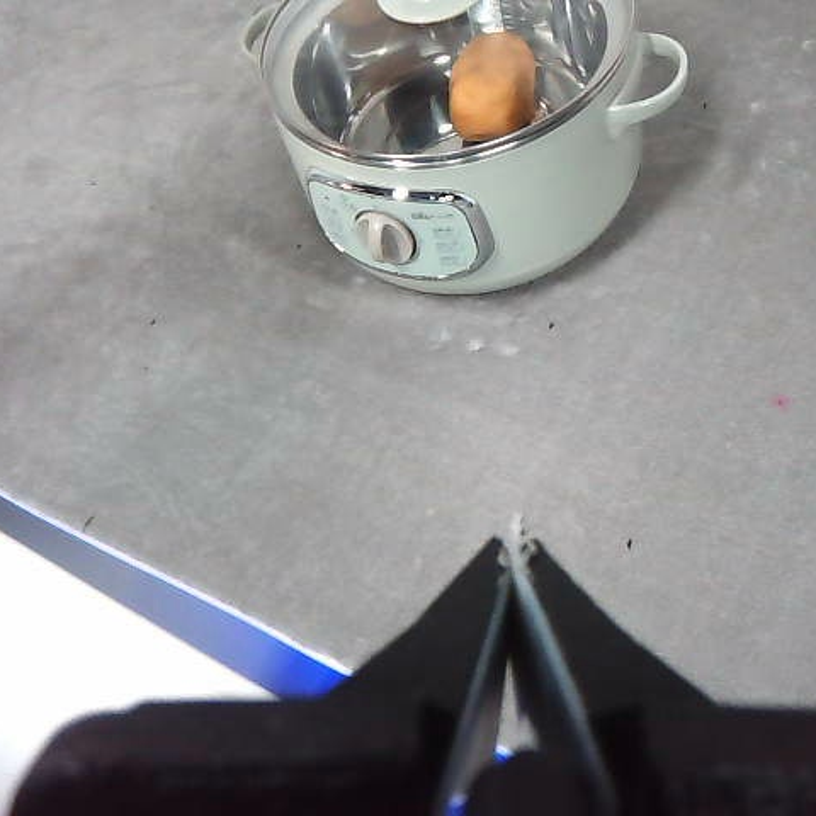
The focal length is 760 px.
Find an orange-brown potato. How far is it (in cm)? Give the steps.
Position in the image: (493, 84)
Opposite edges: (451, 86), (534, 86)
Apparent size = 534 - 451 = 83 px
Real size: about 5.7 cm
Depth = focal length * real size / apparent size = 760 * 5.7 / 83 = 52.2 cm
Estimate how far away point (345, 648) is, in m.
0.435
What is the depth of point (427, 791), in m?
0.060
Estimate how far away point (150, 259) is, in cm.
60.5
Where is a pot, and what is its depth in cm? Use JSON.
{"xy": [441, 213], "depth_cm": 45.4}
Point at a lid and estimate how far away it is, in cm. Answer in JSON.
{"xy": [357, 77], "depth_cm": 57.6}
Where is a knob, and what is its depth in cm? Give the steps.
Position in the image: (388, 238)
Opposite edges: (369, 211), (403, 262)
Apparent size = sqrt((403 - 369)^2 + (262 - 211)^2) = 61 px
Real size: about 3.9 cm
Depth = focal length * real size / apparent size = 760 * 3.9 / 61 = 48.6 cm
